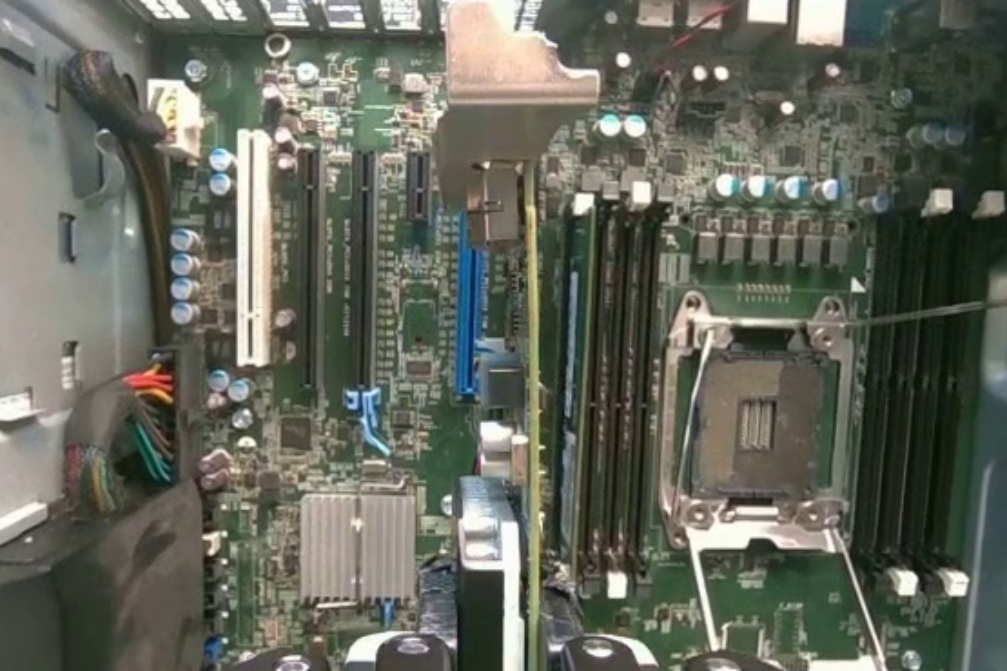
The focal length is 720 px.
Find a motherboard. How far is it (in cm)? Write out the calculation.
Position in the image: (775, 193)
Edges: (205, 358), (973, 358)
Span in the image = 973 - 205 = 768 px
True span ≈ 30.4 cm
Distance = focal length × true span / span in the image = 720 × 30.4 / 768 = 28.5 cm
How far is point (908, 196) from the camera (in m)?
0.27
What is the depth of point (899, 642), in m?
0.30
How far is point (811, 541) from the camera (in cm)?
27.9
